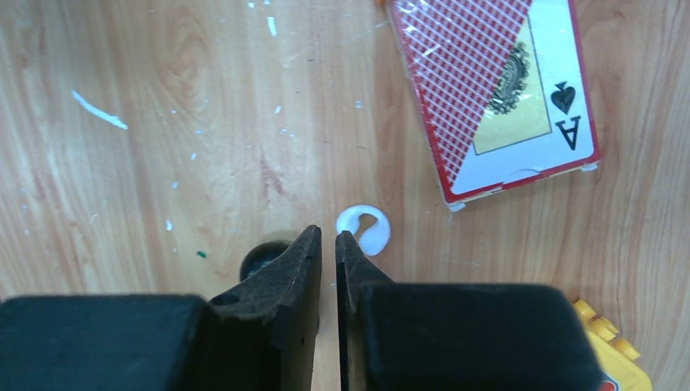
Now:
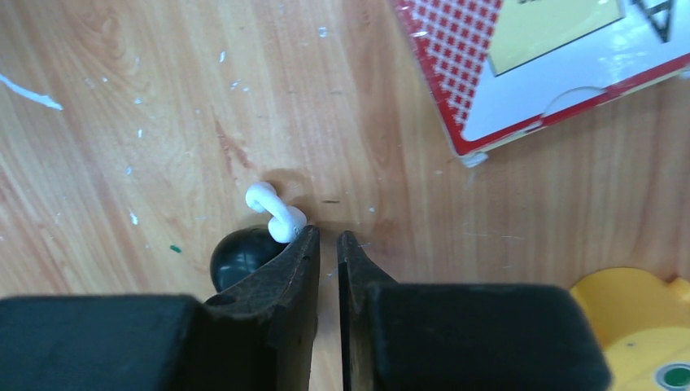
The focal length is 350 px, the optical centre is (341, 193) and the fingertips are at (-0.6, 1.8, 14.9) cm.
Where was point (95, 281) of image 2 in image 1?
[113, 278]
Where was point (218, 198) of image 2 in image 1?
[250, 215]
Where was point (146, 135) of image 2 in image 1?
[198, 158]
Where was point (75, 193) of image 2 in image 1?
[117, 198]
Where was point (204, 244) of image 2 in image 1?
[229, 252]
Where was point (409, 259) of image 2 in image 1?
[398, 275]
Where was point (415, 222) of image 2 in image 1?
[406, 247]
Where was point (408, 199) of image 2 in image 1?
[403, 229]
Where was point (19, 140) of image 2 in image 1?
[76, 148]
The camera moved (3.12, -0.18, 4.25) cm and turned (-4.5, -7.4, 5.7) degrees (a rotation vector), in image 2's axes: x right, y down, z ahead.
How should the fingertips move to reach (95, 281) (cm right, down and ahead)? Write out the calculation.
Same point in image 1: (113, 278)
Lens distortion: small
Corrected for the turn = (113, 278) rotated by (4.5, 7.4, -5.7) degrees = (183, 263)
Shift in x = 183 - 95 = 88 px
Pixels from centre = 183 - 341 = -158 px
Depth = (focal length · move right - pixels from centre · move ahead) / shift = (350 · 3.12 - (-158) · 4.25) / 88 = (1092 - (-671.5)) / 88 = 1763.5 / 88 = 20.0 cm
Right of the camera ≈ -14.2 cm
Down from the camera ≈ 5.1 cm
From the fingertips = (right, down, depth) - fingertips = (-14.2, 5.1, 20.0) - (-0.6, 1.8, 14.9) = (-13.6, 3.3, 5.1) cm
Is that point where the fingertips would close? no
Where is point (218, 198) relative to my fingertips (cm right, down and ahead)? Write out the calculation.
Same point in image 1: (250, 215)
Lens distortion: small
Corrected for the turn = (250, 215) rotated by (4.5, 7.4, -5.7) degrees = (298, 194)
Shift in x = 298 - 218 = 80 px
Pixels from centre = 298 - 341 = -43 px
Depth = (focal length · move right - pixels from centre · move ahead) / shift = (350 · 3.12 - (-43) · 4.25) / 80 = (1092 - (-182.75)) / 80 = 1274.75 / 80 = 15.9 cm
Right of the camera = (x - centre x) · depth / focal length = (218 - 341) · 15.9 / 350 = -5.6 cm
Down from the camera = (y - centre y) · depth / focal length = (198 - 193) · 15.9 / 350 = 0.2 cm
From the fingertips = (right, down, depth) - fingertips = (-5.6, 0.2, 15.9) - (-0.6, 1.8, 14.9) = (-5.0, -1.6, 1.0) cm
Is that point where the fingertips would close? no
